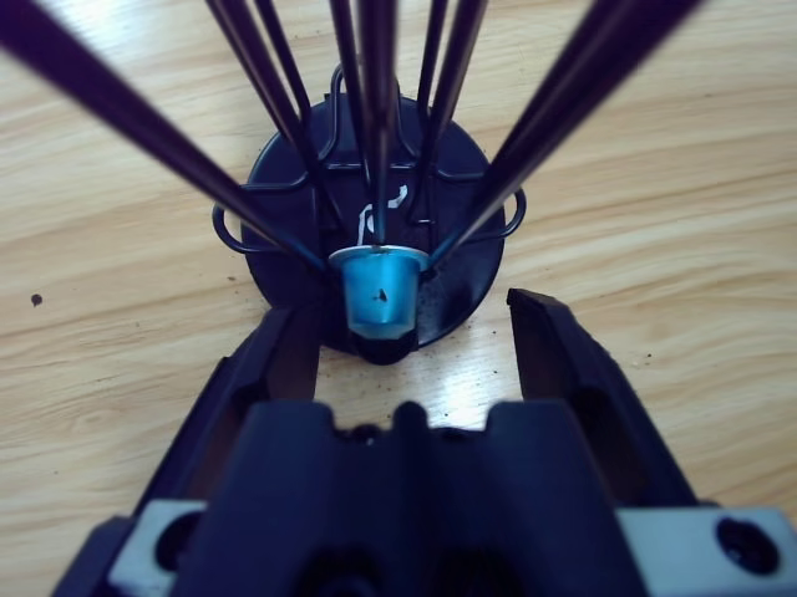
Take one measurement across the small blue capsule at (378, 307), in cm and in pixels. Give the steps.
Actual span ~ 3.3 cm
Endpoints: (378, 246), (378, 341)
Apparent span = 341 - 246 = 95 px
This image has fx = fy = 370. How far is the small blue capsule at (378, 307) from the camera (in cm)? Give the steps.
Distance = focal length * actual span / apparent span = 370 * 3.3 / 95 = 12.9 cm
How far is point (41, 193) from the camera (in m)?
0.154
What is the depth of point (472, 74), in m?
0.167
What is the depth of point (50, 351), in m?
0.155
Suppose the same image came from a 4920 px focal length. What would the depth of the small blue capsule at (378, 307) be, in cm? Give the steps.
Distance = focal length * actual span / apparent span = 4920 * 3.3 / 95 = 170.9 cm
